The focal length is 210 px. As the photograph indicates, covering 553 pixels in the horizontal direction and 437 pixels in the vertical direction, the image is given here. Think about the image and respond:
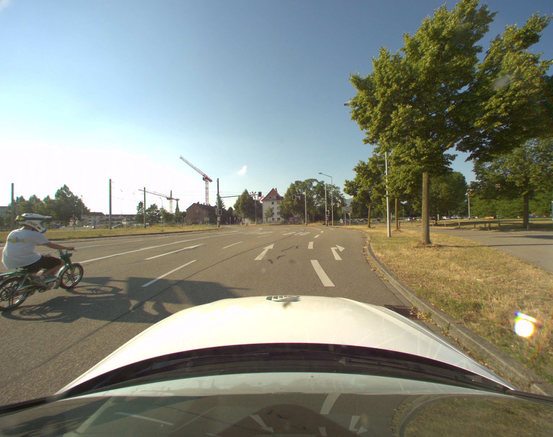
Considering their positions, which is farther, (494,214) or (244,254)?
(494,214)

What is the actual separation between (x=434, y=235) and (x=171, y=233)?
77.3 ft

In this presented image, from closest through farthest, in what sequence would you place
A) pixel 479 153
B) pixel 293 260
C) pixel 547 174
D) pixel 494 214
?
pixel 293 260
pixel 479 153
pixel 547 174
pixel 494 214

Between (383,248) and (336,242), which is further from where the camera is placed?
(336,242)

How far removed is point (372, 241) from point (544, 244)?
6.57 metres

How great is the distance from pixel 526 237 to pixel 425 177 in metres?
7.26

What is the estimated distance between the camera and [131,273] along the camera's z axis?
6074 millimetres

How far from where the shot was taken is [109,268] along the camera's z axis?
669 cm

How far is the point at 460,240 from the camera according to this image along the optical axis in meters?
11.3

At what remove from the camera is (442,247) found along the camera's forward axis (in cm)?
899

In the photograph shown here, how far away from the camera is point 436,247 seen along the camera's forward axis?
9072 mm

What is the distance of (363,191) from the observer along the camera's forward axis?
27.2m

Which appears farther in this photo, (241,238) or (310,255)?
(241,238)

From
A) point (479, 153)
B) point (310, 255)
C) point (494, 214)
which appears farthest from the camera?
point (494, 214)

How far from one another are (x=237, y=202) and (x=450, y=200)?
54.5m

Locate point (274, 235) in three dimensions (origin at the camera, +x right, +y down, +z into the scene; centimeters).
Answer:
(-55, 165, 1883)

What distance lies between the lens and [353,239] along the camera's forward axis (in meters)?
14.3

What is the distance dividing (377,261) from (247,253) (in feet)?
17.3

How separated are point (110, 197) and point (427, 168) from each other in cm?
4370

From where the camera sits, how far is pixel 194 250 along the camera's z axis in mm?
10276

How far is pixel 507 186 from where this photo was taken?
16.0 m

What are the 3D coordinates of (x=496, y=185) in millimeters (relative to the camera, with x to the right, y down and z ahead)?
(17566, -2553, 16842)

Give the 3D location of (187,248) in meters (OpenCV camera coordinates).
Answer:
(-5.05, 1.65, 11.26)
